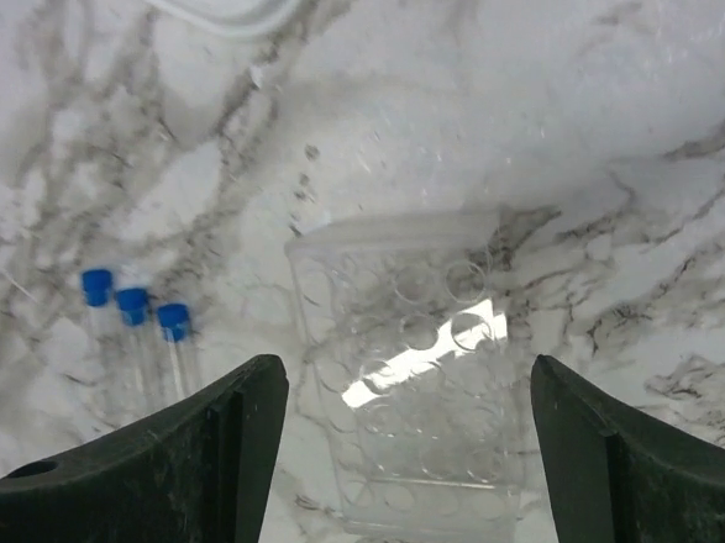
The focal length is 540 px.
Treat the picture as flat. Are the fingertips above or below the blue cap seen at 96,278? below
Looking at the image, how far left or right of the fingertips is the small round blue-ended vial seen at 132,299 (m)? 0.138 m to the left
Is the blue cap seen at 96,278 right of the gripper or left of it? left
